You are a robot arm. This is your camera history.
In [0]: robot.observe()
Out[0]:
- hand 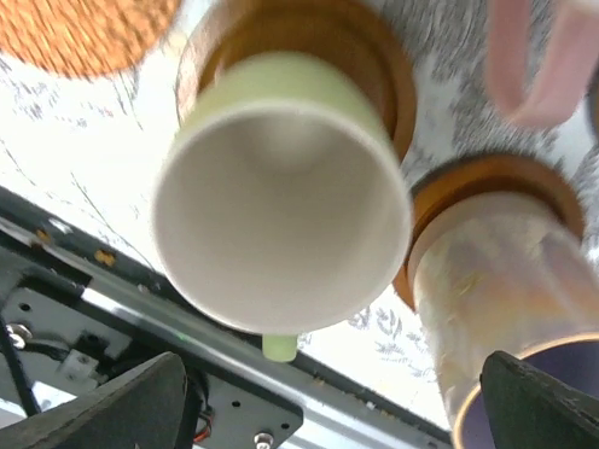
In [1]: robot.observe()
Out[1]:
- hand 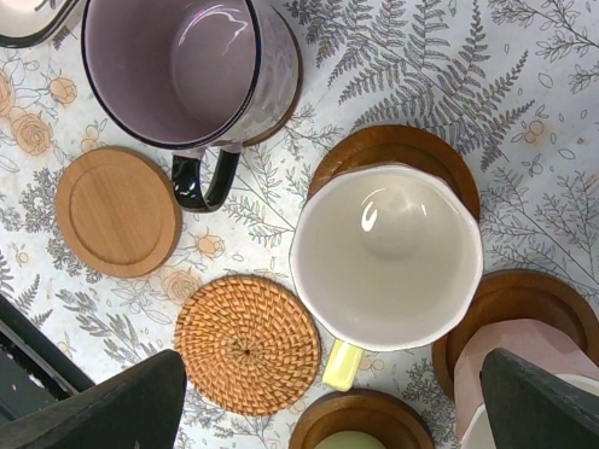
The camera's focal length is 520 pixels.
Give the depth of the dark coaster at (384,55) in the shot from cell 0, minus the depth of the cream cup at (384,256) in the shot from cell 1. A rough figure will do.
-94 mm
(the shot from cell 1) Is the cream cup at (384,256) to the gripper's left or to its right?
right
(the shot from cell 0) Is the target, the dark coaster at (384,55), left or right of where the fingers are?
right
